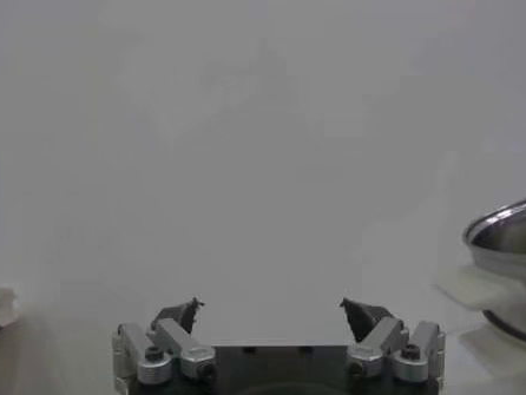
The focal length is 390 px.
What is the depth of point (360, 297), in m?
0.64
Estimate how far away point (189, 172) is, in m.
0.61
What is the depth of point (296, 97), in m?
0.59
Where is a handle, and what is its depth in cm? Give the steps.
Location: (478, 288)
Endpoints: (439, 277), (520, 304)
Size in the image = √((520 − 439)² + (304 − 277)²) = 85 px
Physical size ≈ 7.1 cm
Depth = focal length × physical size / size in the image = 390 × 7.1 / 85 = 32.6 cm
